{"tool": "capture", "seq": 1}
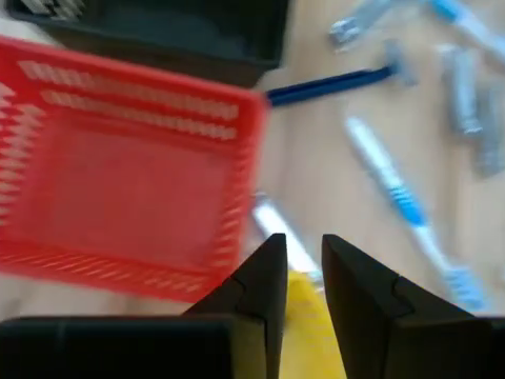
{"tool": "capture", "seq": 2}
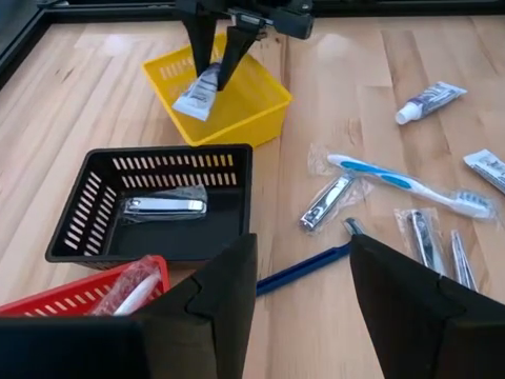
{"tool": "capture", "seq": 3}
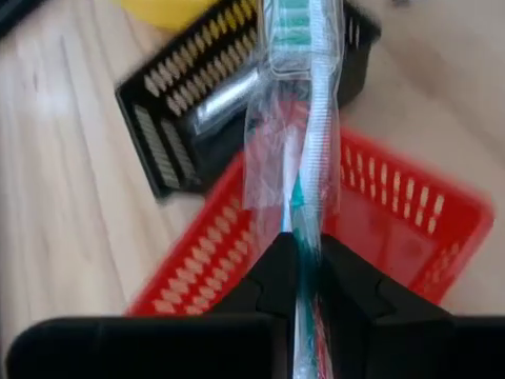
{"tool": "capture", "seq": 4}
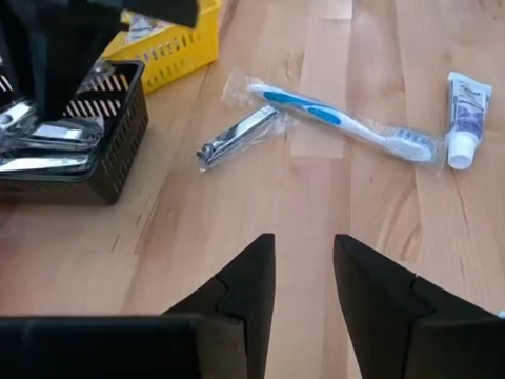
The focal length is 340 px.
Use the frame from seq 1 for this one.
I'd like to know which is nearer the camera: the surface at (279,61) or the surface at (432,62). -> The surface at (279,61)
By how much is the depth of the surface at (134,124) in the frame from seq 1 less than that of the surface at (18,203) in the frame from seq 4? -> 38 mm
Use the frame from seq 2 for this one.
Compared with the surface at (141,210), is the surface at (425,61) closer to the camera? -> No
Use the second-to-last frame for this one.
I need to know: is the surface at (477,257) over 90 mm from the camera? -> Yes
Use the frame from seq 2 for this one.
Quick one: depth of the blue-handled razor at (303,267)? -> 289 mm
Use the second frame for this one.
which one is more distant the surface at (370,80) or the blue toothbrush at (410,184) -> The surface at (370,80)
